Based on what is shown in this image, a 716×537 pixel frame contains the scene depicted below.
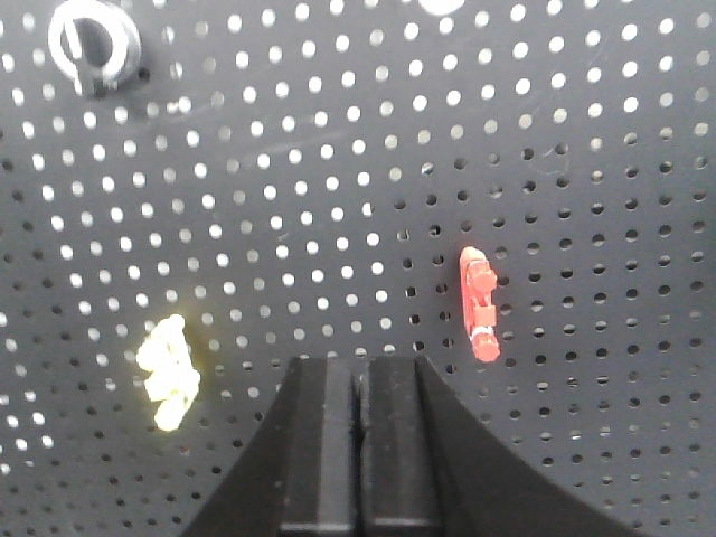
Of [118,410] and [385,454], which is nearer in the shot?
[385,454]

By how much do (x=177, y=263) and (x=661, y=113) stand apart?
25.5 centimetres

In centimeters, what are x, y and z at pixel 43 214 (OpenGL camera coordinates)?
(-16.5, 2.1, -29.5)

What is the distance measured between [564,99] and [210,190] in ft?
0.593

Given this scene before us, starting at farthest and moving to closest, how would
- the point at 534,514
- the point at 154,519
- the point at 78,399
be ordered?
the point at 154,519 > the point at 78,399 > the point at 534,514

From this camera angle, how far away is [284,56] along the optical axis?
26.7 cm

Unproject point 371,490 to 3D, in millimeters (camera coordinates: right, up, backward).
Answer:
(2, -32, -76)

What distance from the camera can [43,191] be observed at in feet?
0.959

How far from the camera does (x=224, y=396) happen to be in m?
0.322

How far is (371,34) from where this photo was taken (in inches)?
10.33

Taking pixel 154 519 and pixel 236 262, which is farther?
pixel 154 519

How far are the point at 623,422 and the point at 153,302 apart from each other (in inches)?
10.61

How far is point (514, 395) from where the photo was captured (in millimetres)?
309

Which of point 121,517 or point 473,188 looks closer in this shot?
point 473,188

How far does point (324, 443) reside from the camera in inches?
3.30

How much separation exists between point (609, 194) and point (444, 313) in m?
0.103

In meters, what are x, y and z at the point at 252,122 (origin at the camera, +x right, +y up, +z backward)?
(-0.052, 0.065, -0.277)

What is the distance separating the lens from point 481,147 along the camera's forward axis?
275 millimetres

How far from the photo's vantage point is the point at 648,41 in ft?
0.845

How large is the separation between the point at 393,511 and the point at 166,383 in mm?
241

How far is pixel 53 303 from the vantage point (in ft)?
1.018

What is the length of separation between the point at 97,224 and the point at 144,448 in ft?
0.452

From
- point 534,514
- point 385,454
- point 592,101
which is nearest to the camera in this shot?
point 534,514
